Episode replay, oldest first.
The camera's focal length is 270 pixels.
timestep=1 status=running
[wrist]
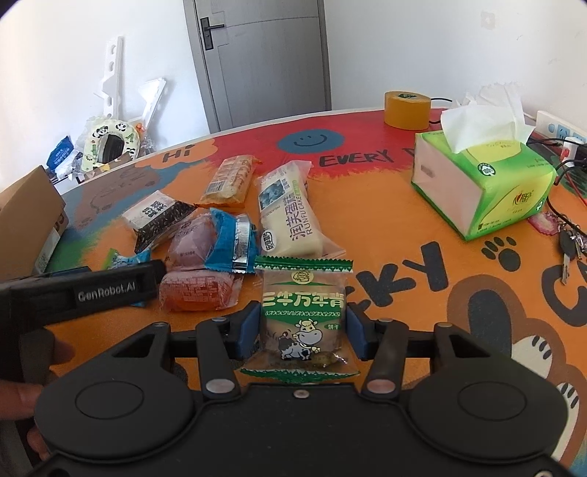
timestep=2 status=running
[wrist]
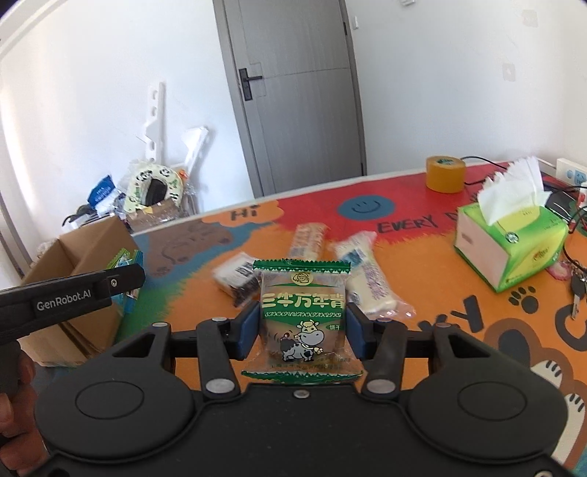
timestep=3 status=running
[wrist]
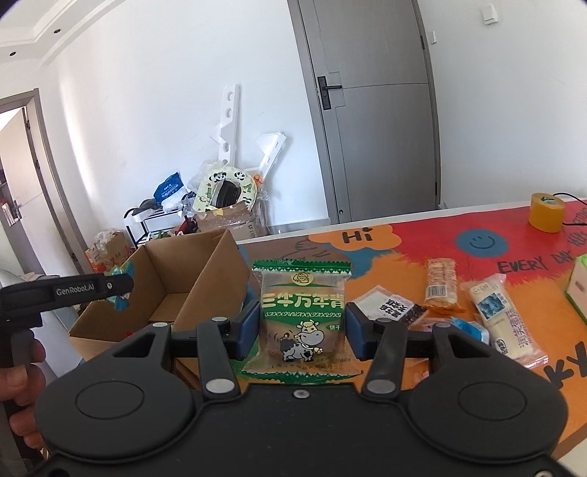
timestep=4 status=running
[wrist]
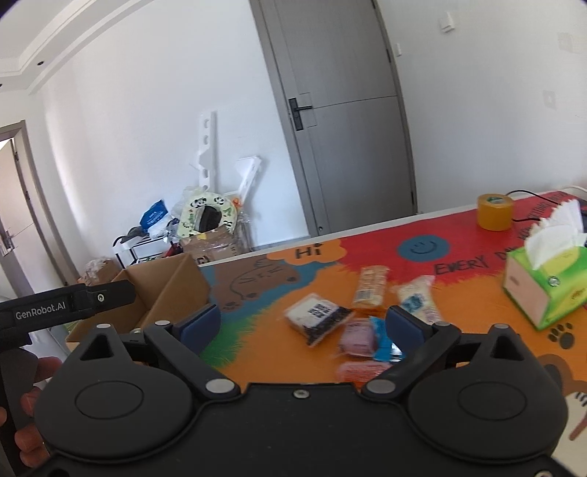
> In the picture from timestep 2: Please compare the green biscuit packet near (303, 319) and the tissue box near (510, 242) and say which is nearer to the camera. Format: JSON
{"estimate": "green biscuit packet"}
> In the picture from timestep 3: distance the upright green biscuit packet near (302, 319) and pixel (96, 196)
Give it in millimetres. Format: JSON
{"estimate_mm": 2731}
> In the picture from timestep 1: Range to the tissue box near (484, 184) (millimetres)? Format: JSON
{"estimate_mm": 162}
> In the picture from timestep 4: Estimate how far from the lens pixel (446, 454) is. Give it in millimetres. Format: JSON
{"estimate_mm": 33}
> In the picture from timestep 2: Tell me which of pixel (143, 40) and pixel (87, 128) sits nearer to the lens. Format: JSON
{"estimate": "pixel (143, 40)"}
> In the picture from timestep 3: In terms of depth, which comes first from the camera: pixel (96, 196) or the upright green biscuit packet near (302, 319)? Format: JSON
{"estimate": "upright green biscuit packet near (302, 319)"}
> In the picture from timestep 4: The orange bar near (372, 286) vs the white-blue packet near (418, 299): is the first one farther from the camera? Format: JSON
{"estimate": true}
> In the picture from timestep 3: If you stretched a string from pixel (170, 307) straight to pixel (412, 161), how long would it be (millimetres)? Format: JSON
{"estimate_mm": 1823}
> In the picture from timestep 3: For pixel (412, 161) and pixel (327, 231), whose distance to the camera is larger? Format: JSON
{"estimate": "pixel (412, 161)"}
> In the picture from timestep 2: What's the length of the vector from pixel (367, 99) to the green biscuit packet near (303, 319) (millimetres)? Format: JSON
{"estimate_mm": 1804}
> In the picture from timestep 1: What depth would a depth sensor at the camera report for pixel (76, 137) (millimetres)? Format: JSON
{"estimate_mm": 1348}
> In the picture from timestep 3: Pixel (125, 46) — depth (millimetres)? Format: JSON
{"estimate_mm": 1375}
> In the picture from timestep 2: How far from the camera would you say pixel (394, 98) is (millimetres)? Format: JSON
{"estimate_mm": 1239}
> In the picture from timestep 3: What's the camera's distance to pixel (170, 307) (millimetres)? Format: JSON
{"estimate_mm": 371}
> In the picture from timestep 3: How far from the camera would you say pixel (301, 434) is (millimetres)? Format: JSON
{"estimate_mm": 43}
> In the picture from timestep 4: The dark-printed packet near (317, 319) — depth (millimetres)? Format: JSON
{"estimate_mm": 312}
